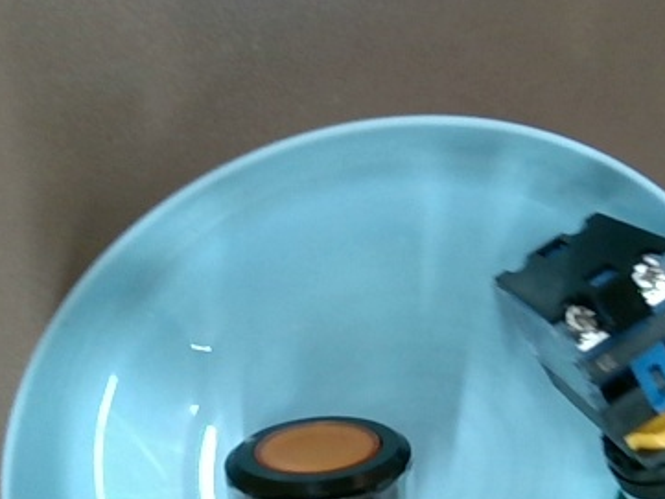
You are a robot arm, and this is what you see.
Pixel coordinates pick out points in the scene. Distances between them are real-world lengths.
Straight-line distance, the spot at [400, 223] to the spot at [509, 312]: 35 millimeters.
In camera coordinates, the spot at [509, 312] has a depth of 170 millimeters.
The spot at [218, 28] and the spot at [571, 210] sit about 85 millimeters from each other.
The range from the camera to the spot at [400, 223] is 161 millimeters.
